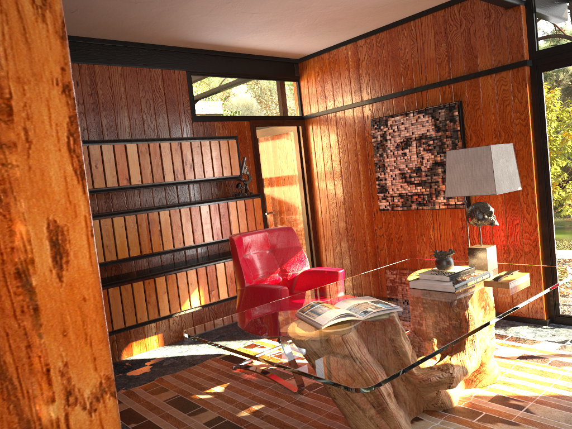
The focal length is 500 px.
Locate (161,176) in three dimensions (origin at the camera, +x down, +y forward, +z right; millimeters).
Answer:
(-304, 3936, -992)

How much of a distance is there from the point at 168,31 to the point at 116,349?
8.48 ft

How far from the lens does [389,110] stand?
14.9 ft

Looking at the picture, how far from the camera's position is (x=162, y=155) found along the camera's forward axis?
395 cm

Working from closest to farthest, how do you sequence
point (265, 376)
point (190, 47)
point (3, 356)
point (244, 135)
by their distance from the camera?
point (3, 356) → point (265, 376) → point (190, 47) → point (244, 135)

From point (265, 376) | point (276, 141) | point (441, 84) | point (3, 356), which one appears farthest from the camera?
point (276, 141)

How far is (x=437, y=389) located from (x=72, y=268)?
2351 mm

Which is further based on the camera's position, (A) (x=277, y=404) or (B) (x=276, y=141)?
(B) (x=276, y=141)

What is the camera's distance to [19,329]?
44cm

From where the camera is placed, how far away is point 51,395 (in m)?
0.46

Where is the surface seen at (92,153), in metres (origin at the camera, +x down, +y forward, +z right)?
(-0.44, 3.59, -1.40)

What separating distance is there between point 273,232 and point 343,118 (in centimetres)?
182

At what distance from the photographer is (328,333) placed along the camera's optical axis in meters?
2.09

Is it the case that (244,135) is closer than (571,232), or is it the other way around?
(571,232)

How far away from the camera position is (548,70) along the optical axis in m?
3.56

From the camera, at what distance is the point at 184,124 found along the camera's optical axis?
175 inches

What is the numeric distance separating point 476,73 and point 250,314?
8.77ft

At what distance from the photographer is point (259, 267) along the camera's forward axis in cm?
361

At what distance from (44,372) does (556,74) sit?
3.92 meters

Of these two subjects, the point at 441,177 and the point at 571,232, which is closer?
the point at 571,232

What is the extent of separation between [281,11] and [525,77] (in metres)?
1.87

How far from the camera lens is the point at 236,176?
175 inches

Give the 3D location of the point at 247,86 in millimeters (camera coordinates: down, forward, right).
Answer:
(-1276, 4932, -387)
